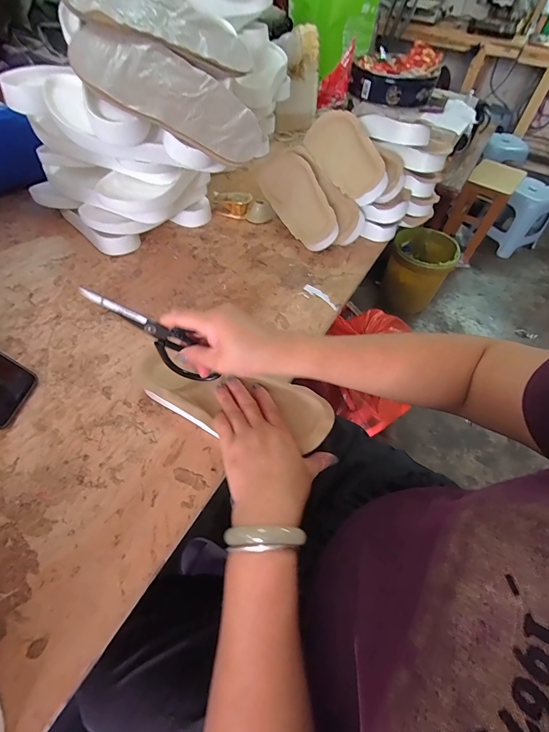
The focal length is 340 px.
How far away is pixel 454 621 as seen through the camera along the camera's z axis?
17.9cm

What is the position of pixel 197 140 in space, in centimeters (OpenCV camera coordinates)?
(-9.9, -29.0, 43.2)

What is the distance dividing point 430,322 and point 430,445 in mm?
647

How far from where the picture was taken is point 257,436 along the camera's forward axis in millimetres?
347

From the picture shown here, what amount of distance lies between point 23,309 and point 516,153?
9.352 ft

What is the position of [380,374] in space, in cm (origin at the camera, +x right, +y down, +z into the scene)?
(11.5, 0.9, 36.6)

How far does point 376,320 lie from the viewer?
1229mm

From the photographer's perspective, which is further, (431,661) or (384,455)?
(384,455)

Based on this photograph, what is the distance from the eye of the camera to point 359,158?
1.978ft

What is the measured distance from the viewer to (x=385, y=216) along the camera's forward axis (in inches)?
24.88

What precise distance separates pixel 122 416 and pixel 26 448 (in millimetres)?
103

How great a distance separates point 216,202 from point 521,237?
78.08 inches

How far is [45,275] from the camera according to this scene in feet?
1.815

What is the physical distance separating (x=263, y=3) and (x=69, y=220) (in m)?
0.516

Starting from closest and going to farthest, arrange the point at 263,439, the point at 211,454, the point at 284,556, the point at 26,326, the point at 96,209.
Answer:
1. the point at 284,556
2. the point at 263,439
3. the point at 211,454
4. the point at 26,326
5. the point at 96,209

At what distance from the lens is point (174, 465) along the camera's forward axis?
14.90 inches

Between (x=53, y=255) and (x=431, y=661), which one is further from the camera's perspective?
(x=53, y=255)

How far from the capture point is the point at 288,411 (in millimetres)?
405

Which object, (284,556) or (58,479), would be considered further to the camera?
(58,479)

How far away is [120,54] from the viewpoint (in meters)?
0.422

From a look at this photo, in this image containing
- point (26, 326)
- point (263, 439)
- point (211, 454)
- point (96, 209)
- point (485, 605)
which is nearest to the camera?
point (485, 605)

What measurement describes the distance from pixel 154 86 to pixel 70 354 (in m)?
0.364

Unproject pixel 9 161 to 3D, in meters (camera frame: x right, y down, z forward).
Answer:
(-0.482, -0.373, 0.612)
